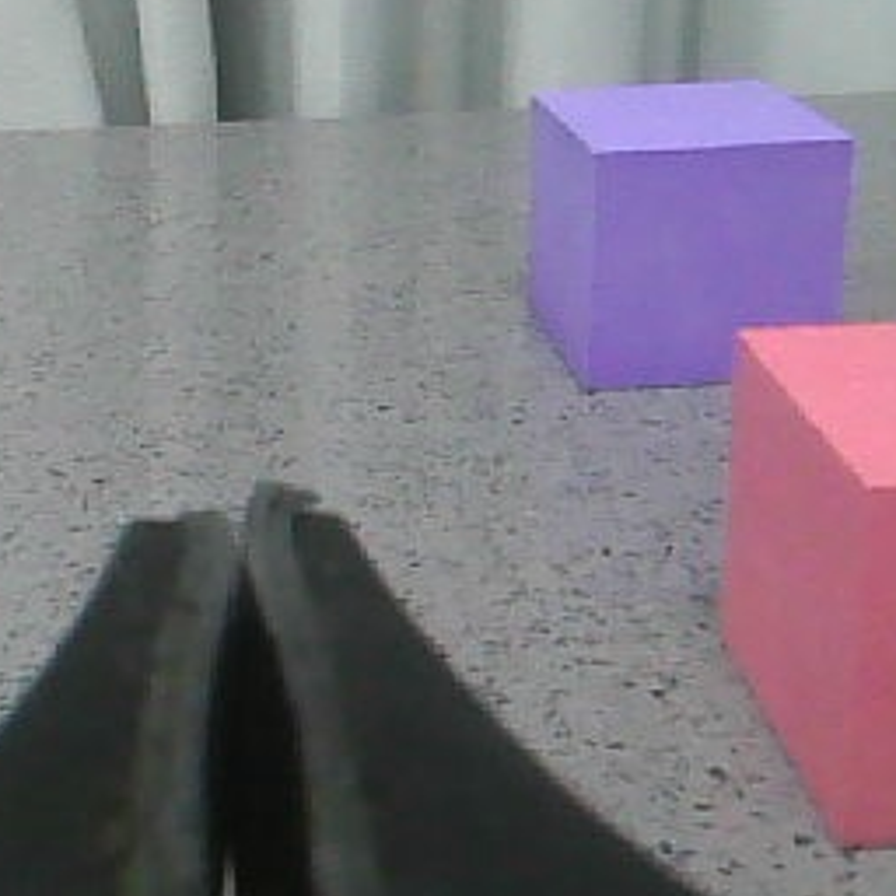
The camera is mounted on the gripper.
**Question:** Considering only width, is the purple cube at pixel (x=684, y=225) too wide to pass between fingers opened to 6cm? Reply YES or NO.
**Answer:** YES

**Question:** Does the purple cube at pixel (x=684, y=225) have to shift right or left so it's in the horizontal middle of the photo?
**Answer:** left

